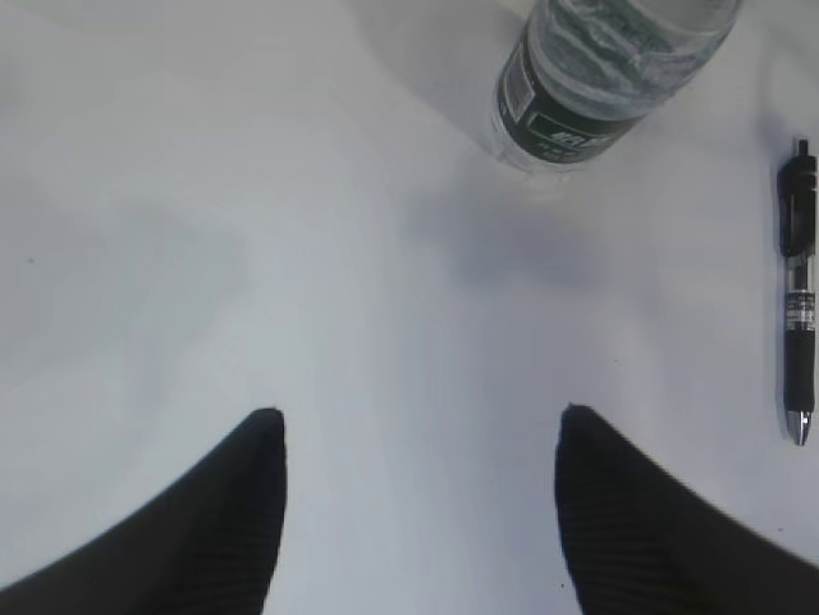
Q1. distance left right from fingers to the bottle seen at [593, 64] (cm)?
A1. right by 5.3 centimeters

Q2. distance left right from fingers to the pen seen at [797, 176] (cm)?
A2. right by 17.6 centimeters

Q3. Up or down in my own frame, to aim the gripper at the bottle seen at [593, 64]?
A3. up

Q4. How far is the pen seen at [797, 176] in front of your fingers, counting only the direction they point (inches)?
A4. 7.6 inches

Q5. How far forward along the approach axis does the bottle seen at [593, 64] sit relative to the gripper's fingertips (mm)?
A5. 104 millimeters

